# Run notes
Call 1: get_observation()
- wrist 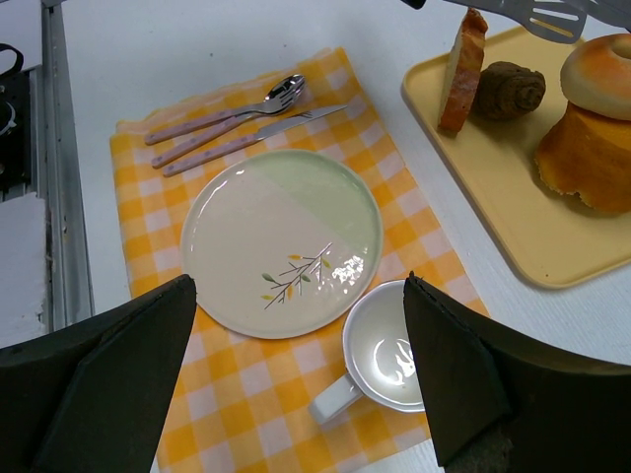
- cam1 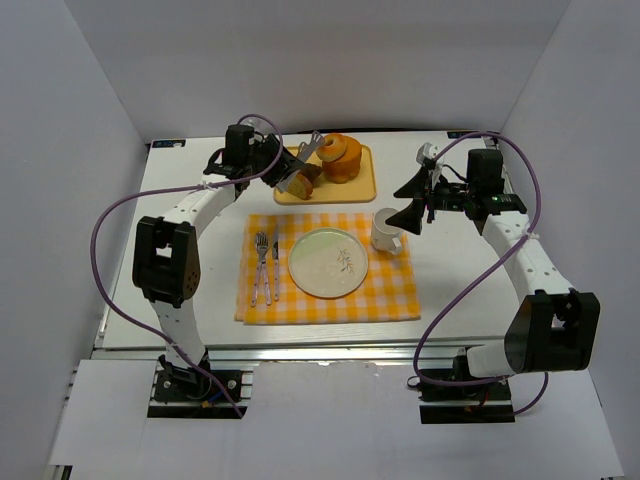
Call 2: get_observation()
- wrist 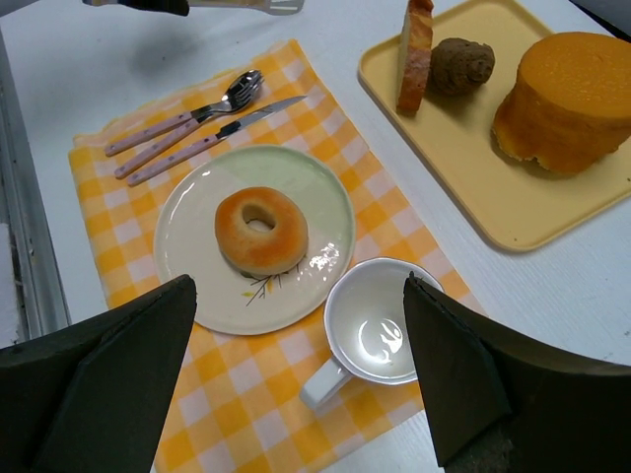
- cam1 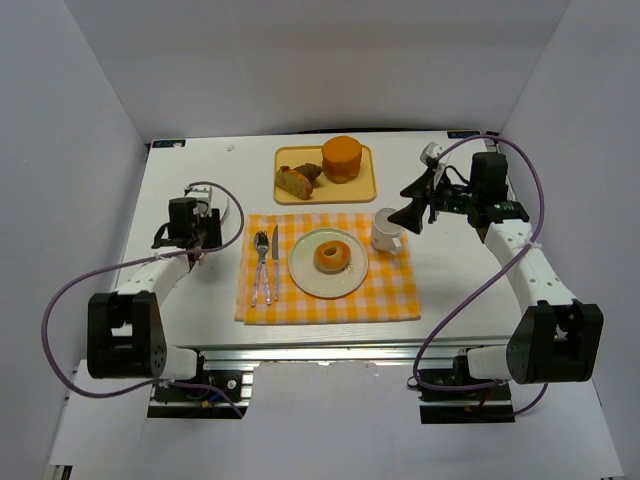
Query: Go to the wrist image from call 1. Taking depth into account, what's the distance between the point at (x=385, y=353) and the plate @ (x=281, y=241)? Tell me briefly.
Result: Approximately 15.2 cm.
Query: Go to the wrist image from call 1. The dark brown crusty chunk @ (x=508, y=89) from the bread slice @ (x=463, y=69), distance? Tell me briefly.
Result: Approximately 4.8 cm.
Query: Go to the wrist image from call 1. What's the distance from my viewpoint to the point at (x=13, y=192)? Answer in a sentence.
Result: It's roughly 48.5 cm from the lens.
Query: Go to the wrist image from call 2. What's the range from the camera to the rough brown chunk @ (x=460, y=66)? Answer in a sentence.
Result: It's 38.6 cm away.
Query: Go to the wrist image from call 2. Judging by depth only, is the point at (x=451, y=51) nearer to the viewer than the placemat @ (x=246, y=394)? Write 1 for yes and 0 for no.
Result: 0
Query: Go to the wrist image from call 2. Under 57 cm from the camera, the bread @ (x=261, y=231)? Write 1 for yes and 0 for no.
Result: 1
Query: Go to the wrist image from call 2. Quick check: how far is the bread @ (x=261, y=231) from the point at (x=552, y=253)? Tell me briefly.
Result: Around 28.2 cm.
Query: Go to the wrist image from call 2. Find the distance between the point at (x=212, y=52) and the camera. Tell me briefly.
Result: 52.5 cm.
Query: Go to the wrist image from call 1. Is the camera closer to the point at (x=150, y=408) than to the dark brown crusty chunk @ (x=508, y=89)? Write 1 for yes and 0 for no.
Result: 1
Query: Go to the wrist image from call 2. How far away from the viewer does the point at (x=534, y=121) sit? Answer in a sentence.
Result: I'd say 35.5 cm.
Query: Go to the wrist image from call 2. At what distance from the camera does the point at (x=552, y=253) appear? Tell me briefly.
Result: 36.8 cm, roughly.
